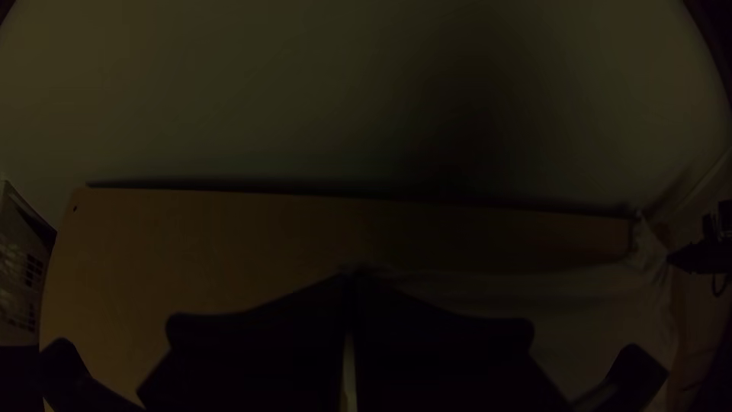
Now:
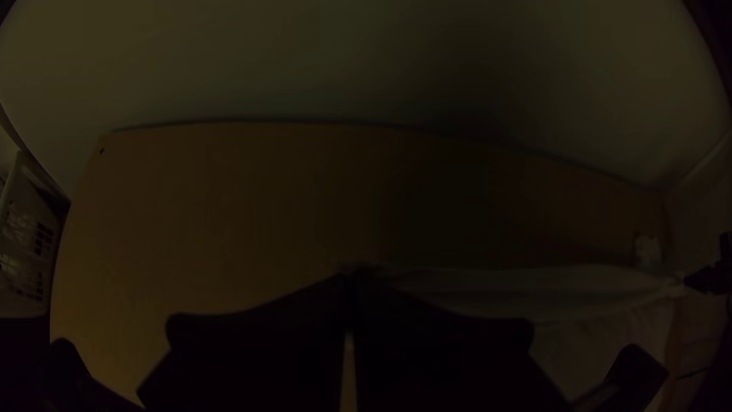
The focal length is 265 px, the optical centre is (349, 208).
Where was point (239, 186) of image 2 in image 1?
[211, 273]
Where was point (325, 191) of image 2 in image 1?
[307, 284]
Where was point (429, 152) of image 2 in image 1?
[430, 225]
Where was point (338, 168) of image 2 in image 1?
[323, 254]
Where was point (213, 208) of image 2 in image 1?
[184, 297]
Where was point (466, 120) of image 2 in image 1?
[473, 181]
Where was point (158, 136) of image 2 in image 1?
[127, 199]
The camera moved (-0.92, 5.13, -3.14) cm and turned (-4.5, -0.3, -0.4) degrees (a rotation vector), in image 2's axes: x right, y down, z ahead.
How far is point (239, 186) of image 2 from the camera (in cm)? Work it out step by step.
In image 1: (211, 273)
Lens distortion: too large to triangulate
Depth by eye ~ 20.5 cm
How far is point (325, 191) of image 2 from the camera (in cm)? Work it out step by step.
In image 1: (307, 284)
Lens distortion: small
Corrected for the turn = (307, 284) rotated by (4.5, 0.3, 0.4) degrees = (309, 262)
Disparity in y = 262 - 191 = 71 px
Pixels from centre = 262 - 208 = 54 px
Depth = (focal length * move down - pixels from centre * move ahead) / disparity = (265 * 5.13 - 54 * (-3.14)) / 71 = (1359.45 - (-169.56)) / 71 = 1529.01 / 71 = 21.5 cm
